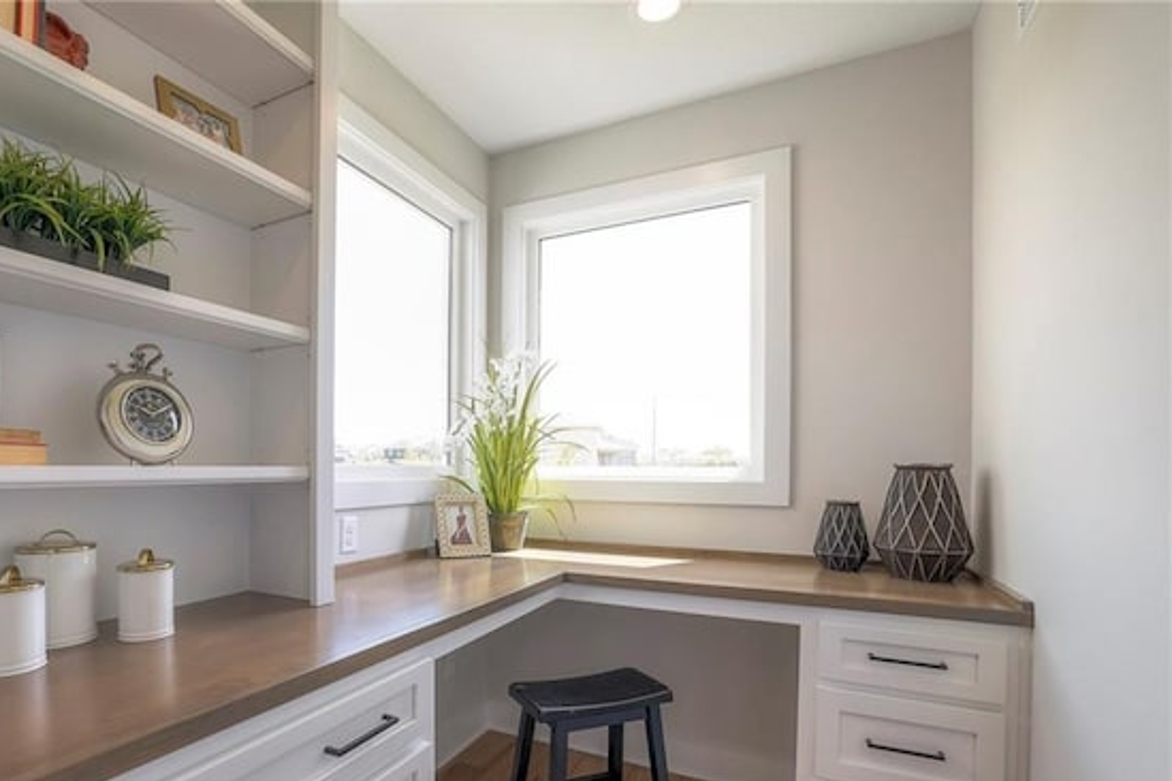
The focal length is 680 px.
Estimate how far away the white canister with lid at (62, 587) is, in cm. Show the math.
Endpoints: (55, 528), (55, 649)
Actual size ≈ 21.6 cm
Apparent size = 649 - 528 = 121 px
Distance = focal length × actual size / apparent size = 680 × 21.6 / 121 = 121.4 cm
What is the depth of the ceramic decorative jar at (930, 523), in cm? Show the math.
Endpoints: (923, 463), (924, 582)
Actual size ≈ 31.6 cm
Apparent size = √((924 - 923)² + (582 - 463)²) = 119 px
Distance = focal length × actual size / apparent size = 680 × 31.6 / 119 = 180.6 cm
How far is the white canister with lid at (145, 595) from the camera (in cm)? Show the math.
Endpoints: (146, 548), (145, 642)
Actual size ≈ 17.5 cm
Apparent size = √((146 - 145)² + (642 - 548)²) = 94 px
Distance = focal length × actual size / apparent size = 680 × 17.5 / 94 = 126.6 cm
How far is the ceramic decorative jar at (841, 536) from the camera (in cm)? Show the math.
Endpoints: (841, 500), (841, 571)
Actual size ≈ 21.0 cm
Apparent size = 571 - 500 = 71 px
Distance = focal length × actual size / apparent size = 680 × 21.0 / 71 = 201.1 cm
